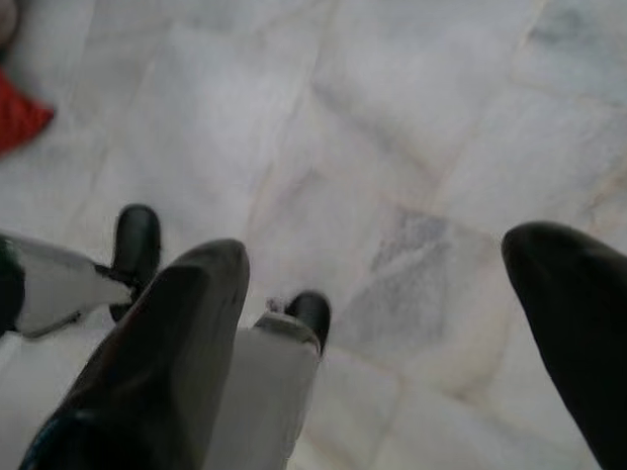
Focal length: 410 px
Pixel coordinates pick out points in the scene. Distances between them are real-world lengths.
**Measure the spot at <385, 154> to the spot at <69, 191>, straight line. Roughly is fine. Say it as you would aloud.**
fifty-two centimetres

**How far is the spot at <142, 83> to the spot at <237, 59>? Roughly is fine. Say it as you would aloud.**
sixteen centimetres

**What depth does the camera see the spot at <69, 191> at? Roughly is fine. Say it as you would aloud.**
sixty-seven centimetres

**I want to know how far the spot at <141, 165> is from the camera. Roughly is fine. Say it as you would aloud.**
sixty-six centimetres

